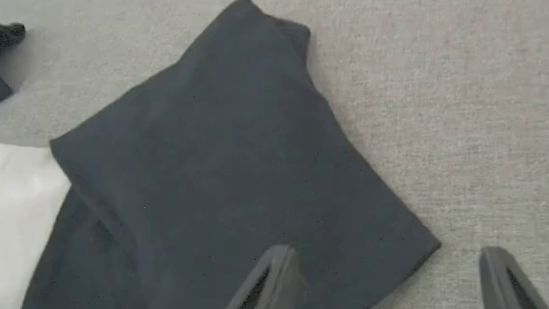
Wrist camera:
The camera is separated from pixel (103, 123) by 0.245 metres.
Pixel (276, 33) has a depth from the camera of 0.249 metres.
Pixel (423, 122) lies at roughly 0.206 metres from the camera.
In camera coordinates, pixel (75, 90) has a depth of 0.320 metres.
